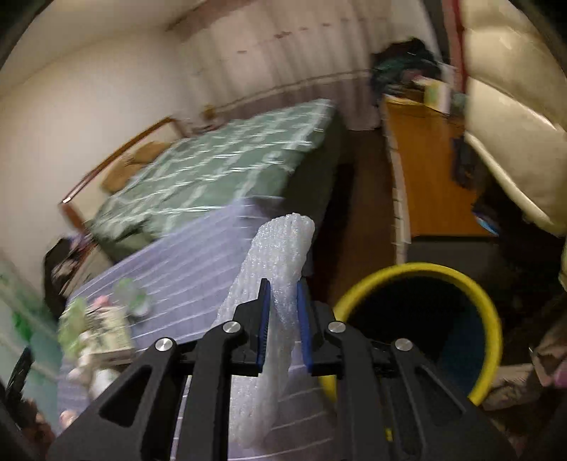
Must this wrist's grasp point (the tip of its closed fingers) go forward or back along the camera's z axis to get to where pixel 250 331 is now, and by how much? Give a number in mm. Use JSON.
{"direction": "back", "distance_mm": 52}

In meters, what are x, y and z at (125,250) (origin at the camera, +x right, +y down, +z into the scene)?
(-1.017, 0.120, 1.159)

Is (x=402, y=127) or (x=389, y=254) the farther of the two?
(x=389, y=254)

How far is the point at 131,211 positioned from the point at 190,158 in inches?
26.17

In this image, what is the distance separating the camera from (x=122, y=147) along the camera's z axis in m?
1.903

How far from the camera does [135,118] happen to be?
201.7 cm

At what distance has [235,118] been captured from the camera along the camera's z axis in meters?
2.859

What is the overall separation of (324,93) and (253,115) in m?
1.047

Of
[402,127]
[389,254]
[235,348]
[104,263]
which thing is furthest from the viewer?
[104,263]

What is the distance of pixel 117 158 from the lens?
73.43 inches

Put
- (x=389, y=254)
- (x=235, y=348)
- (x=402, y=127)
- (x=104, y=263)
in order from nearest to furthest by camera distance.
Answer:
(x=235, y=348), (x=402, y=127), (x=389, y=254), (x=104, y=263)

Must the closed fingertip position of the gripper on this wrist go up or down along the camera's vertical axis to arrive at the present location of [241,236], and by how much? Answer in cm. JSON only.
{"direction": "up", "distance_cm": 3.0}

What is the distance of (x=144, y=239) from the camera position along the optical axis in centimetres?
100.4

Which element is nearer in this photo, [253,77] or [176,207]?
[176,207]

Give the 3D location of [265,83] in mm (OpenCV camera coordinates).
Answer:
(-216, -1957, 2387)

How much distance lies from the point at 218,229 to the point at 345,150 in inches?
83.86

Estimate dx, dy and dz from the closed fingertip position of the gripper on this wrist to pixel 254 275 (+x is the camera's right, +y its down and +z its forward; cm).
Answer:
(-1.9, -0.7, 1.6)

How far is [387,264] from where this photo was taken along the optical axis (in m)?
1.084

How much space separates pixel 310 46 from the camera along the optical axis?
6.086ft

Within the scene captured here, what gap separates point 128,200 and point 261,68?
2.243 metres

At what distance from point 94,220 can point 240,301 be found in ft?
7.580

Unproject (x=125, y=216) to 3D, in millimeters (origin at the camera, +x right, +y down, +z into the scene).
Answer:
(-1127, -116, 1285)

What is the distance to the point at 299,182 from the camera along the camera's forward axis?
0.991 m

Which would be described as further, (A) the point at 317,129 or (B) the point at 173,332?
(A) the point at 317,129

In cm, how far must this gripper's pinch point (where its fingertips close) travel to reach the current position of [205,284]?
20.7

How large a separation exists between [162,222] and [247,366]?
3.446 ft

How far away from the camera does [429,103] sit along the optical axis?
98.9cm
